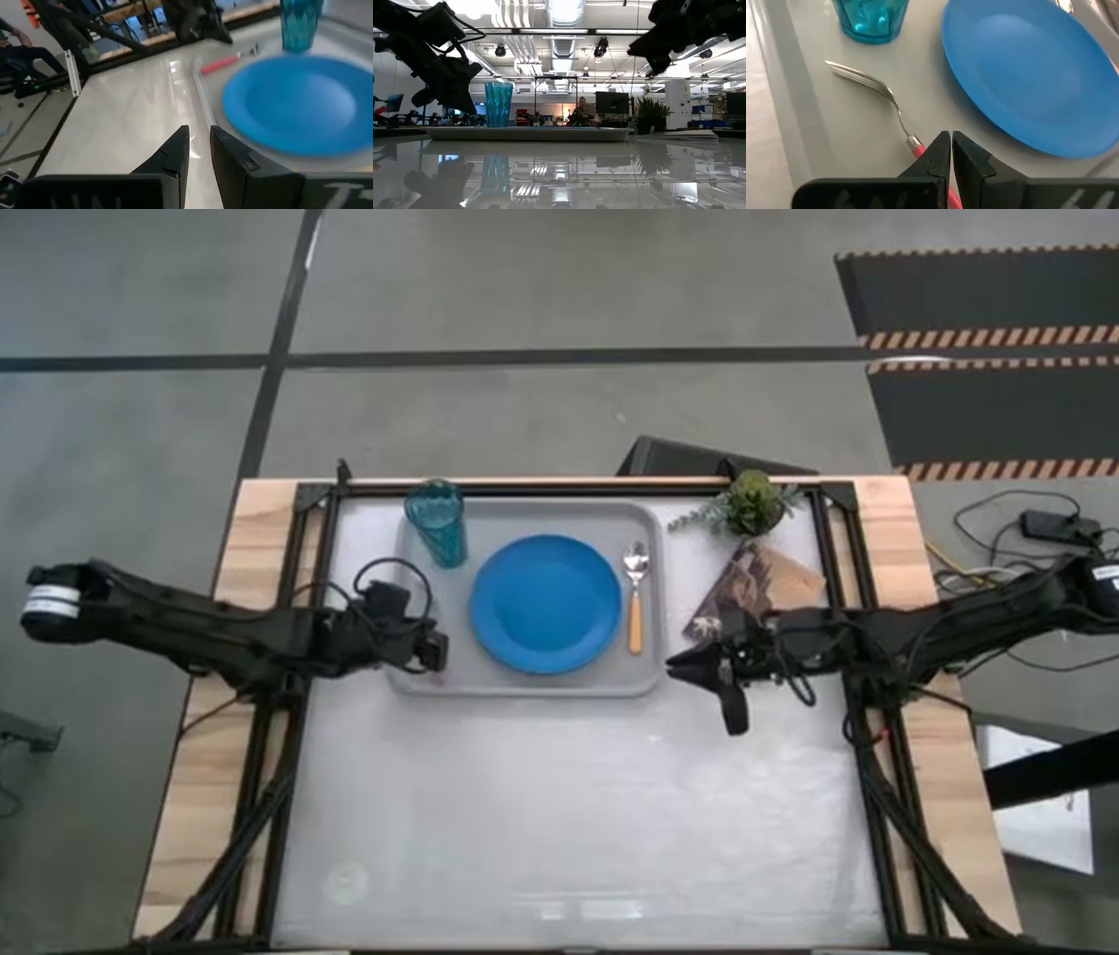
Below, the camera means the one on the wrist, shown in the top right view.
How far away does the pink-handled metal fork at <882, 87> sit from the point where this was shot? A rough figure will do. 16 cm
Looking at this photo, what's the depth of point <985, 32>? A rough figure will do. 22 cm
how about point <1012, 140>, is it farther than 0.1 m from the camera yes
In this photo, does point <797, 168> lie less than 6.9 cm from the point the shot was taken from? no
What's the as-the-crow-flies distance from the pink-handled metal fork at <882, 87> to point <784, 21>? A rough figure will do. 11 cm
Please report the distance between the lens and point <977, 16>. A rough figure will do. 23 cm
